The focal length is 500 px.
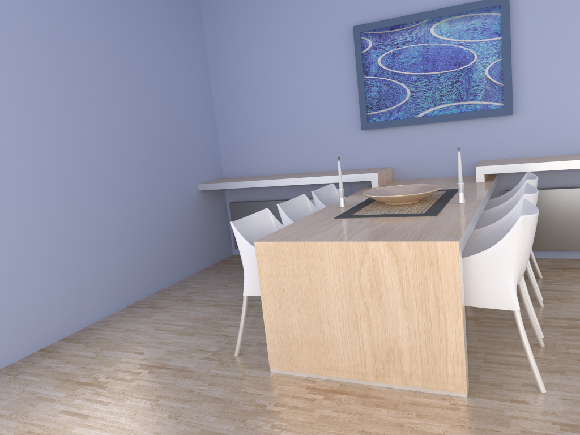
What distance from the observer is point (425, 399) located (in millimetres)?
2264

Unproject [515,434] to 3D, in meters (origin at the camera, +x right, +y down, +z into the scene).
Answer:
(0.88, 0.84, 1.96)

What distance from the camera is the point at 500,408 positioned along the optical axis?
2133mm

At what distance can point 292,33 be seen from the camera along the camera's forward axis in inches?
185

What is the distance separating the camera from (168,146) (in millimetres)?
4578

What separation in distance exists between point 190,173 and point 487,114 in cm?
271

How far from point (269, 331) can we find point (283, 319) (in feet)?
0.38

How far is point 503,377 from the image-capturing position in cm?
238

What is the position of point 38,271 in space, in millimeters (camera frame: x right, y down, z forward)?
(-1686, 362, 3365)

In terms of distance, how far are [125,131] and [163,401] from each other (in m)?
2.39

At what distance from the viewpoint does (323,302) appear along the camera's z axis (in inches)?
97.0

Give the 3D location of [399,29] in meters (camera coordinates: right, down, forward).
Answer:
(0.92, -1.58, 4.22)

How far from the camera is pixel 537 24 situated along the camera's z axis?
3844mm

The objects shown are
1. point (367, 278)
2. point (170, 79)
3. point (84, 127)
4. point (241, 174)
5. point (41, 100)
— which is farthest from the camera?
point (241, 174)

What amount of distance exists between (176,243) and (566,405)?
11.2 feet

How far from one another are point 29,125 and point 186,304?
5.60 feet

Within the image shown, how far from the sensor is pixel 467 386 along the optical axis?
2.26m

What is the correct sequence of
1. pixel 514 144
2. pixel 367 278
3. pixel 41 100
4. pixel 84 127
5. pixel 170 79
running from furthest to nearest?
pixel 170 79 > pixel 514 144 > pixel 84 127 > pixel 41 100 > pixel 367 278

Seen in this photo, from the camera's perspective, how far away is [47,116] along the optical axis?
11.3ft

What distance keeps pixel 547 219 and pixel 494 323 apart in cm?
145

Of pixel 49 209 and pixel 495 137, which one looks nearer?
pixel 49 209

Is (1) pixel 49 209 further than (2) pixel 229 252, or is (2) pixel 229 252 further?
(2) pixel 229 252

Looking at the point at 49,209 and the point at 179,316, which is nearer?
the point at 49,209
